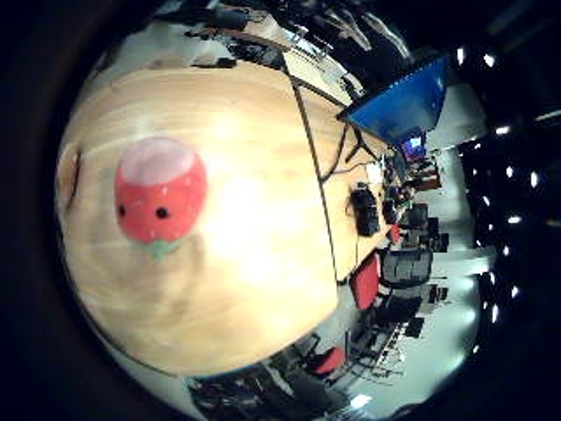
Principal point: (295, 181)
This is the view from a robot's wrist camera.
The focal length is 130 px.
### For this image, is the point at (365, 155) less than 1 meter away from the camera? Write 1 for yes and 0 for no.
1

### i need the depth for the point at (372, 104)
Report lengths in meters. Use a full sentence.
The point at (372, 104) sits 0.272 meters from the camera.

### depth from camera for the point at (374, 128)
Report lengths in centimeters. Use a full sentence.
Seen from the camera, the point at (374, 128) lies at a depth of 43.5 centimeters.

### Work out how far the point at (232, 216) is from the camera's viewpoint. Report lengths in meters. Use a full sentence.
The z-distance from the camera to the point at (232, 216) is 0.203 meters.

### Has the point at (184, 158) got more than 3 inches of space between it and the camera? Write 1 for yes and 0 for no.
1

